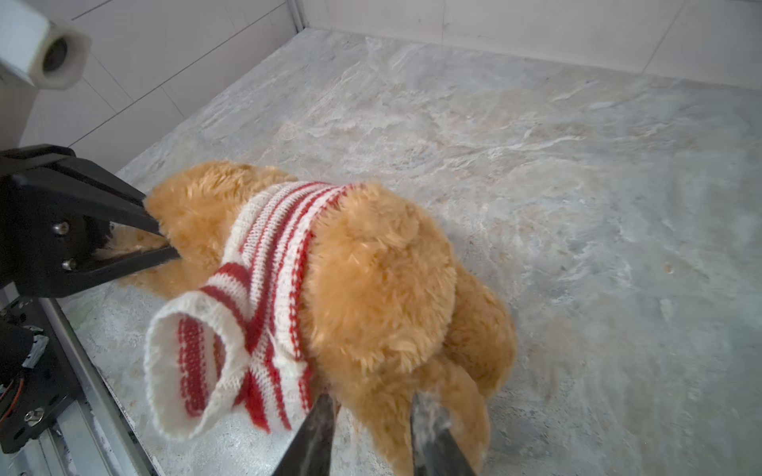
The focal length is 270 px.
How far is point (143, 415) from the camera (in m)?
0.268
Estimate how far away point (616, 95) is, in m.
0.373
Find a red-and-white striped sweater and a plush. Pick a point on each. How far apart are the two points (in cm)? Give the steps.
Red-and-white striped sweater: at (242, 309), depth ≈ 11.5 cm
Plush: at (406, 328), depth ≈ 10.3 cm
Difference across the image ≈ 6.8 cm
Depth difference = 11.5 − 10.3 = 1.2 cm
Total distance = √(difference across the image² + depth difference²) = √(6.8² + 1.2²) = 6.9 cm
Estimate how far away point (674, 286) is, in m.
0.242
